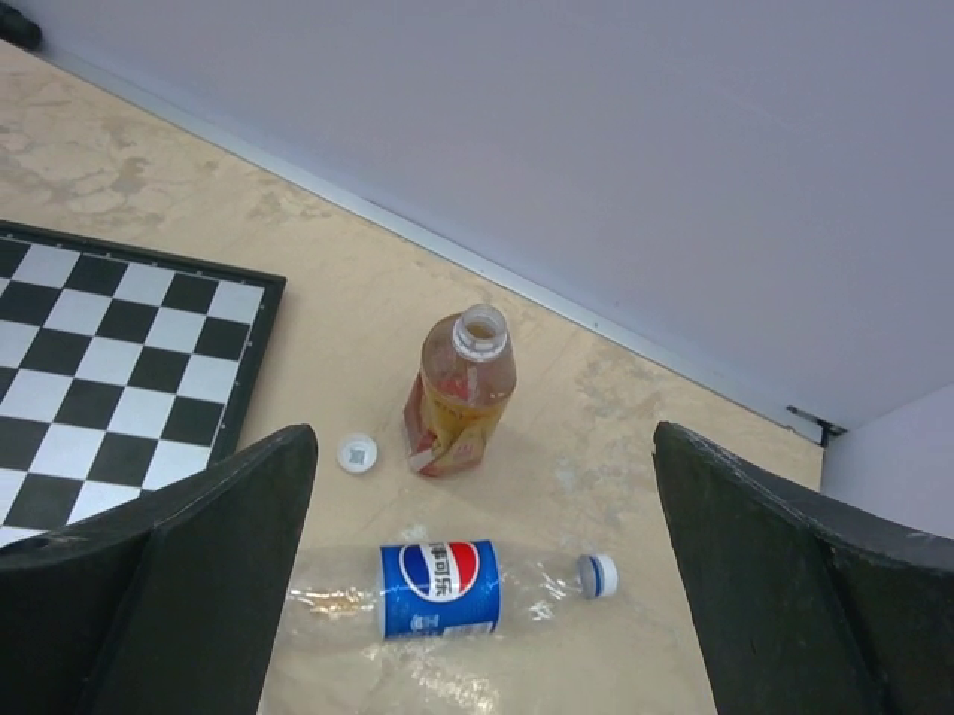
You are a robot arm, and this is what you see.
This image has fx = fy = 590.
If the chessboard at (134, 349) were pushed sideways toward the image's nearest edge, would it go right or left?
left
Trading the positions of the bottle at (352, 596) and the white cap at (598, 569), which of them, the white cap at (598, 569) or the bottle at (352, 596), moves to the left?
the white cap
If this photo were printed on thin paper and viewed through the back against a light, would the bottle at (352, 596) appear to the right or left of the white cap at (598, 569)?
right
